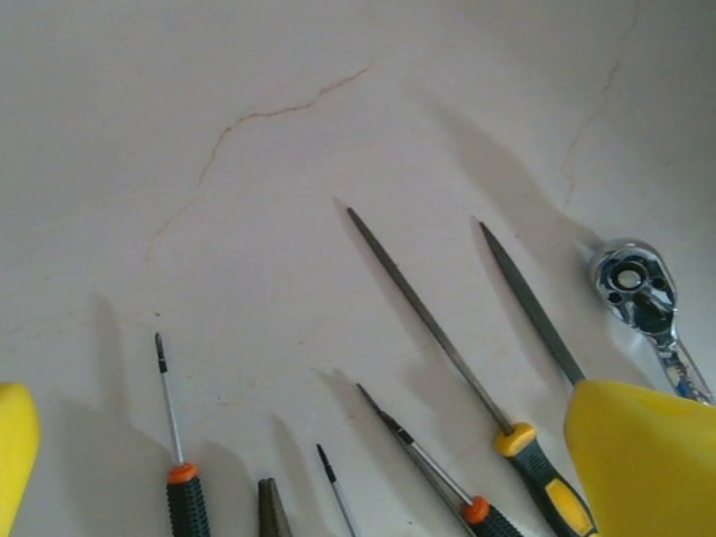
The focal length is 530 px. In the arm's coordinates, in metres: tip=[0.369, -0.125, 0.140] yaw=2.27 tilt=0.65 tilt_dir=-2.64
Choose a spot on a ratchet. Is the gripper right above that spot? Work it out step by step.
Ratchet: pixel (633, 283)
Going straight down, the gripper lands at: (256, 357)
Gap right in the picture ≈ 0.154 m
Gap up in the picture ≈ 0.027 m
Picture right, in the arm's axes = (cos(yaw), sin(yaw)) = (cos(2.27), sin(2.27)) = (-0.644, 0.765)
Picture up, in the arm's axes = (-sin(yaw), cos(yaw)) = (-0.765, -0.644)
Move = gap right · picture right + gap up · picture up = 0.154 · (-0.644, 0.765) + 0.027 · (-0.765, -0.644) = (-0.120, 0.100) m
Goal = tip + move = (0.369, -0.125) + (-0.120, 0.100) = (0.249, -0.025) m
Distance to move = √((-0.120)² + 0.100²) = 0.156 m
Lined up (within 0.02 m)? 0.156 ≥ 0.02, so no
